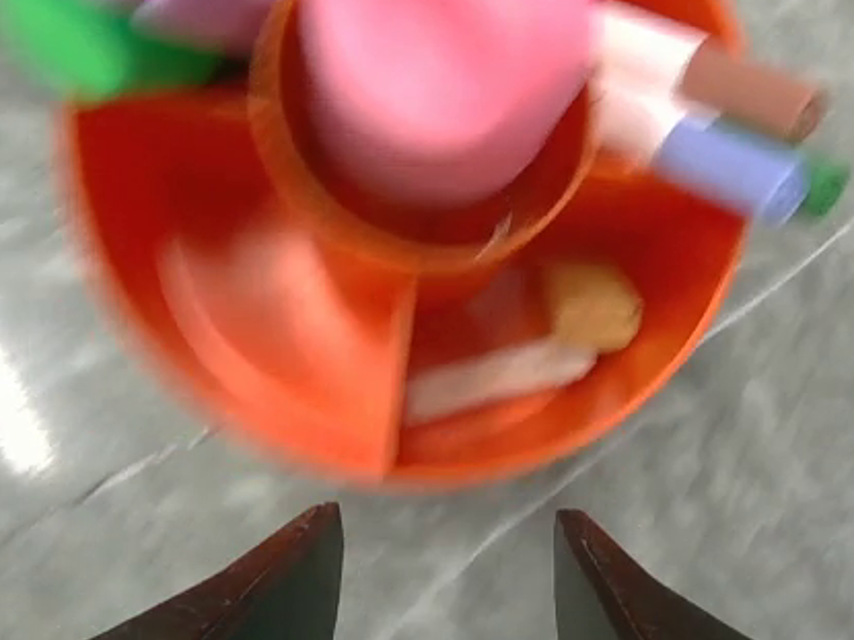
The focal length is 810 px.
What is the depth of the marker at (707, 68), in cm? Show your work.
True span ~ 1.3 cm
Edges: (694, 101), (717, 44)
Span in the image = sqrt((717 - 694)**2 + (101 - 44)**2) = 61 px
Depth = focal length * true span / span in the image = 810 * 1.3 / 61 = 17.3 cm
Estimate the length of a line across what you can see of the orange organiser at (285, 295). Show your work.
True span ~ 13.7 cm
Edges: (67, 139), (677, 368)
Span in the image = sqrt((677 - 67)**2 + (368 - 139)**2) = 652 px
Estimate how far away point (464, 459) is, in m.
0.180
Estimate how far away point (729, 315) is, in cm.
28.0
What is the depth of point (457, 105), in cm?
11.2
